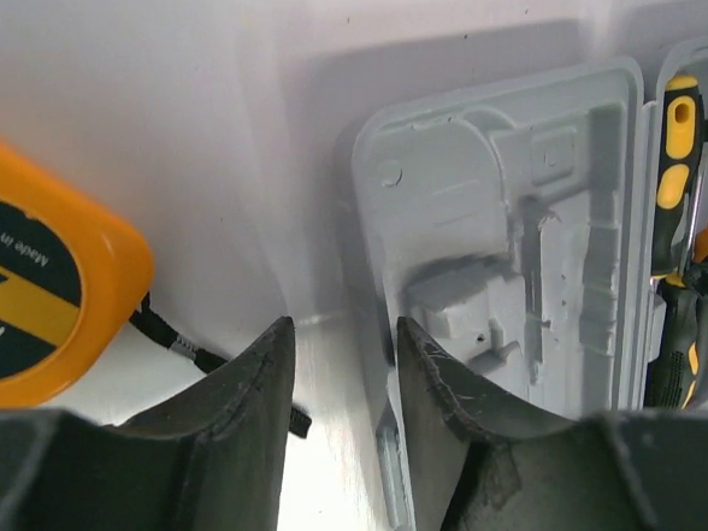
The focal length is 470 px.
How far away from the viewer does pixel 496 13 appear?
6.22 inches

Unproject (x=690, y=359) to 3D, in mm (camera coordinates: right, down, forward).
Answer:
(169, 47, 233)

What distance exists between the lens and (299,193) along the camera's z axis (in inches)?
5.58

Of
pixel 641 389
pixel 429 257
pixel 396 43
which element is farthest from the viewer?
pixel 641 389

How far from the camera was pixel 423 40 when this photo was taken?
148mm

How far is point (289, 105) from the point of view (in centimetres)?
13.3

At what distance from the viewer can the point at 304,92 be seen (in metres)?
0.13

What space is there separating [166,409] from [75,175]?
69mm

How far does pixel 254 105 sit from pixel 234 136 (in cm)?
1.0

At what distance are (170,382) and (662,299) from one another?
8.66 inches

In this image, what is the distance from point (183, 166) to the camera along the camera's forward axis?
124 millimetres

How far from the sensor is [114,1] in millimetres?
108

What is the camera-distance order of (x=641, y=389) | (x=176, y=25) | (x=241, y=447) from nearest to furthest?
(x=241, y=447) < (x=176, y=25) < (x=641, y=389)

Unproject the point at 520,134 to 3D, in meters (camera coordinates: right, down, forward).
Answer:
(0.060, -0.047, 0.169)

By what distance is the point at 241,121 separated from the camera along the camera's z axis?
5.05 inches

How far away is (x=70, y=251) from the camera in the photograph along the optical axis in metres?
0.10

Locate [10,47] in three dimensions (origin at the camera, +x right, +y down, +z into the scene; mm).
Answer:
(-75, -47, 101)

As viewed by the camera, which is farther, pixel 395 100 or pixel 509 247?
pixel 509 247

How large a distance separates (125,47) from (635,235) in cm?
19.1

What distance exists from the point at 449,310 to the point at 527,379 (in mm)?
76

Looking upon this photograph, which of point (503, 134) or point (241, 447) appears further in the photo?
point (503, 134)

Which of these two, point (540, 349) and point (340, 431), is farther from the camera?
point (540, 349)

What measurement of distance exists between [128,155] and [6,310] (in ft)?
0.15
